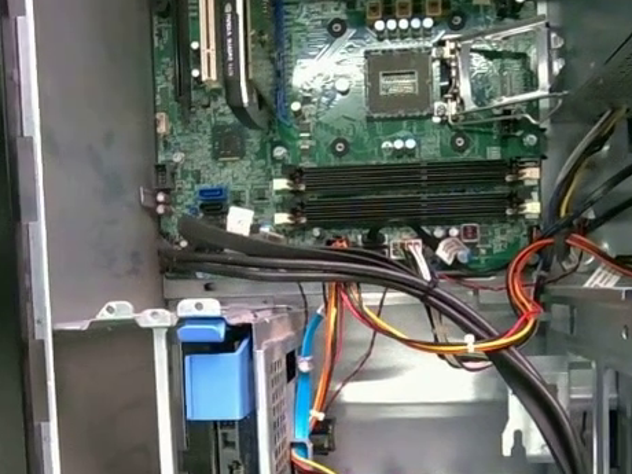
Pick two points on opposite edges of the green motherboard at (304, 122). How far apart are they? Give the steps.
Physical span ≈ 24.0 cm
Opposite edges: (155, 122), (536, 122)
Apparent span = 536 - 155 = 381 px
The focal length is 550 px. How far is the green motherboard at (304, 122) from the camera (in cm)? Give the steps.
Depth = focal length * physical span / apparent span = 550 * 24.0 / 381 = 34.6 cm
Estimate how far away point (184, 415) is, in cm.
21.8
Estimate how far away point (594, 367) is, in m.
0.257
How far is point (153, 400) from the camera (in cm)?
34.8
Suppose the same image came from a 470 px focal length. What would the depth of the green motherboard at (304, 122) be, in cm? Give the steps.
Depth = focal length * physical span / apparent span = 470 * 24.0 / 381 = 29.6 cm
